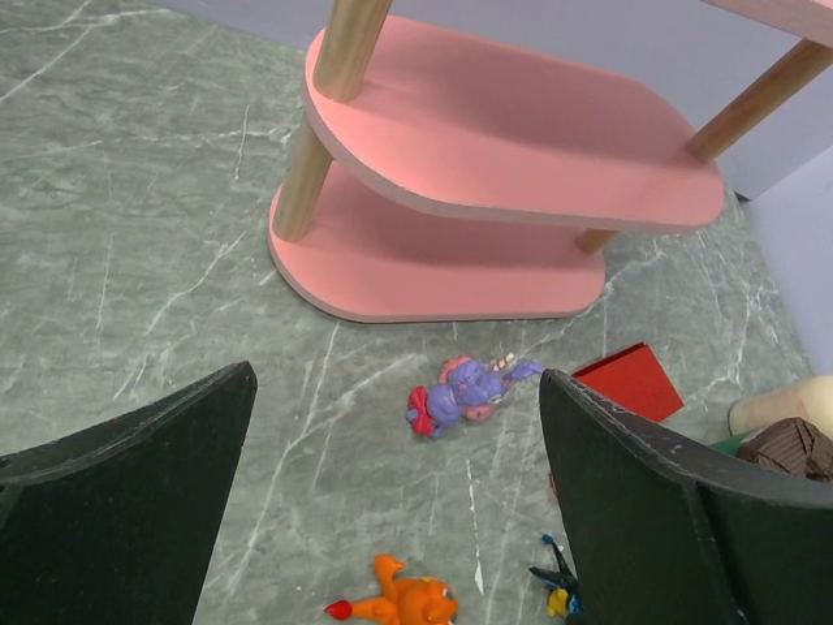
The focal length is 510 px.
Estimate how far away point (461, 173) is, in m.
0.338
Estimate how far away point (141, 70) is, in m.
0.514
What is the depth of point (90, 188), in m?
0.438
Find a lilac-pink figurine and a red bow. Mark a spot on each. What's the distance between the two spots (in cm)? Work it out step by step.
Lilac-pink figurine: pixel (470, 389), depth ≈ 41.4 cm
Red bow: pixel (418, 400), depth ≈ 44.7 cm
Gap in the image plane ≈ 4.4 cm
Depth gap = 44.7 - 41.4 = 3.3 cm
Distance = √(gap in the image plane² + depth gap²) = √(4.4² + 3.3²) = 5.5 cm
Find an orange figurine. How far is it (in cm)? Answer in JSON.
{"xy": [409, 602], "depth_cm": 34.8}
